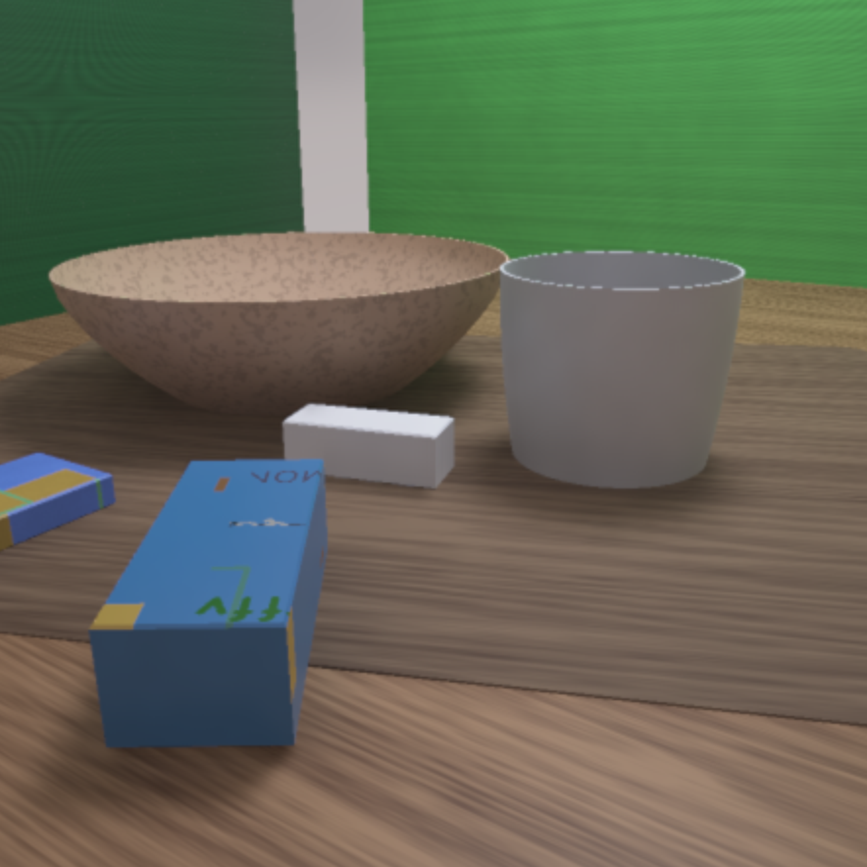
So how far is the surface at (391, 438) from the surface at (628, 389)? 0.089 meters
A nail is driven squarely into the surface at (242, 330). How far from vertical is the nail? 65°
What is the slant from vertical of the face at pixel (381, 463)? 0°
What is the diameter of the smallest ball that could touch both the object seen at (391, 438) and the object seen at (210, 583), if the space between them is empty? 0.059 meters
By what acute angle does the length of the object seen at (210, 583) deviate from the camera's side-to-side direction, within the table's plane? 88°
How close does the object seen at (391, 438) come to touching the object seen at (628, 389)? 0.025 meters
